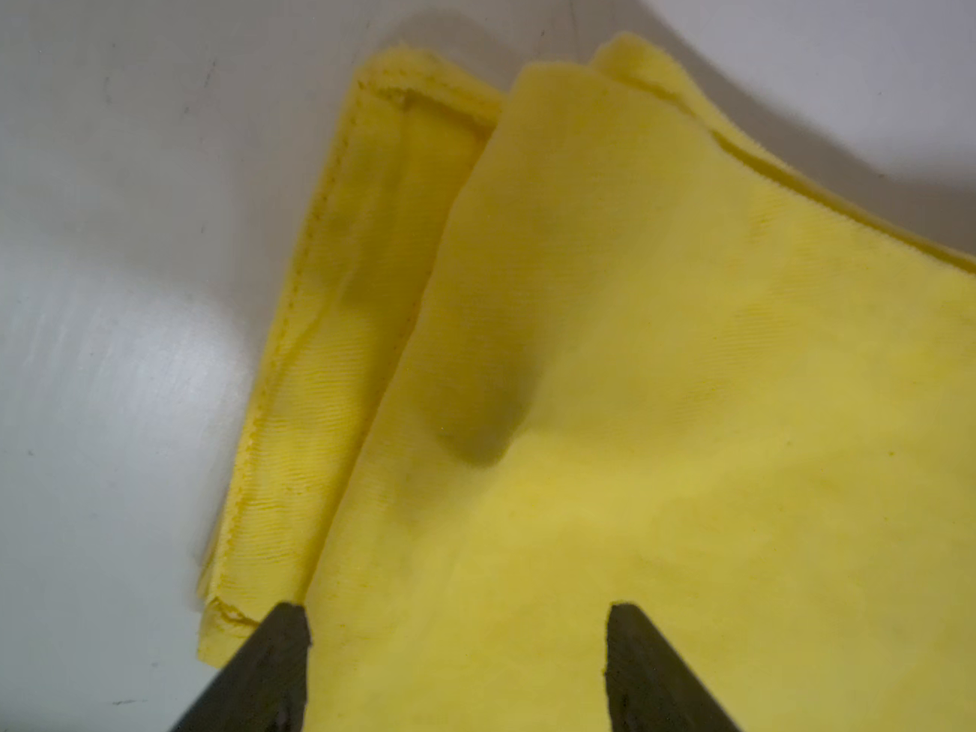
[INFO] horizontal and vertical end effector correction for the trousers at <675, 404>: right: 6.0 centimeters; up: 1.1 centimeters
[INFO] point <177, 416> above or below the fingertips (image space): above
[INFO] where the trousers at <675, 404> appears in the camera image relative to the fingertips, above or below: above
